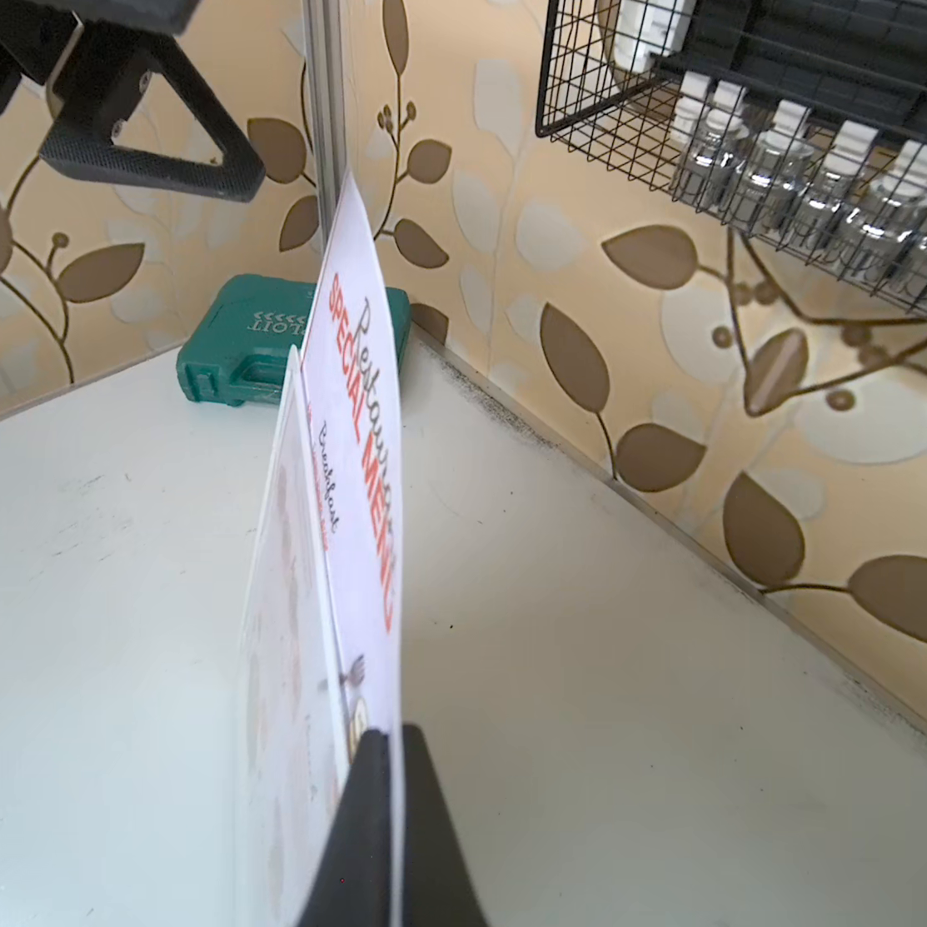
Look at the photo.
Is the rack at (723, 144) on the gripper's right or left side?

The answer is right.

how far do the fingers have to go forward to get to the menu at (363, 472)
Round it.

About 0.04 m, forward only.

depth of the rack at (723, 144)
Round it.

Close to 0.23 m.

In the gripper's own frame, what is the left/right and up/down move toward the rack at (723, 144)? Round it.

The alignment correction needed for the rack at (723, 144) in the end effector's frame is 0.14 m to the right and 0.09 m up.

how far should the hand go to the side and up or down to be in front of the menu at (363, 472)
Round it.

Go 0.01 m to the left and 0.03 m up.

